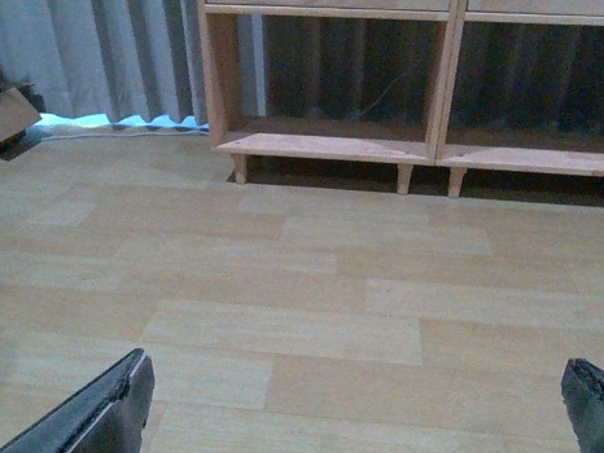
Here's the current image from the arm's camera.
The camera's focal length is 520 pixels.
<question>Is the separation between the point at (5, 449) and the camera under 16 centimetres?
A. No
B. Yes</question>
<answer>B. Yes</answer>
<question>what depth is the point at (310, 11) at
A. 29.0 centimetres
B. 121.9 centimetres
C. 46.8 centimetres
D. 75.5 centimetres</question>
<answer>B. 121.9 centimetres</answer>
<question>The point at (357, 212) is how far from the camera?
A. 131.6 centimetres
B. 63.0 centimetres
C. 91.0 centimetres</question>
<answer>A. 131.6 centimetres</answer>
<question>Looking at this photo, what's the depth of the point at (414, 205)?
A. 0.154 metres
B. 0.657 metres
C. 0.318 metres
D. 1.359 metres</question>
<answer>D. 1.359 metres</answer>
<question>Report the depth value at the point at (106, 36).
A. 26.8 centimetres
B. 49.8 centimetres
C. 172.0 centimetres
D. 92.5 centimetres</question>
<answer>C. 172.0 centimetres</answer>
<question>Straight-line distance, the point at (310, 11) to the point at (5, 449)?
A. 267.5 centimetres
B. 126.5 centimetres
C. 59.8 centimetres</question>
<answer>B. 126.5 centimetres</answer>
